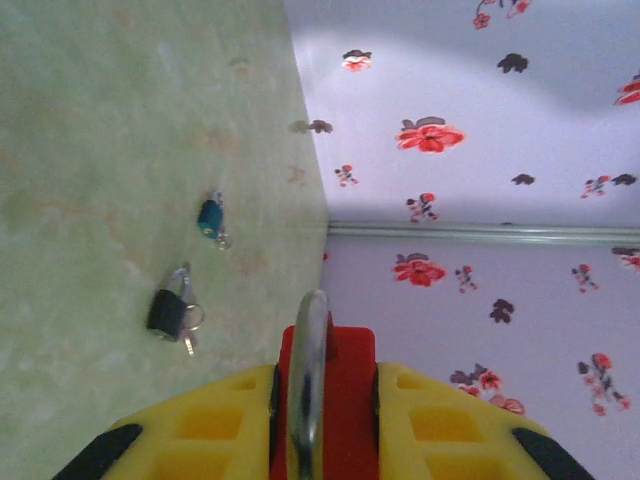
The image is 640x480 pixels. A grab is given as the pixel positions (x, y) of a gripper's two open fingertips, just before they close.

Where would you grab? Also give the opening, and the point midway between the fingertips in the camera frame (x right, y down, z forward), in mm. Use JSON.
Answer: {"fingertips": [[153, 348], [172, 285]], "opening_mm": 46, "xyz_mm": [-110, 54, 275]}

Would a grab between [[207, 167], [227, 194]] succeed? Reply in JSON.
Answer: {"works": false, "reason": "misses"}

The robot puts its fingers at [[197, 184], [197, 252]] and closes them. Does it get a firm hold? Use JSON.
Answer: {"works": false, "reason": "slips"}

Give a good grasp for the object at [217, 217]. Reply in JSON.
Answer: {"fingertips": [[208, 187], [208, 250]]}

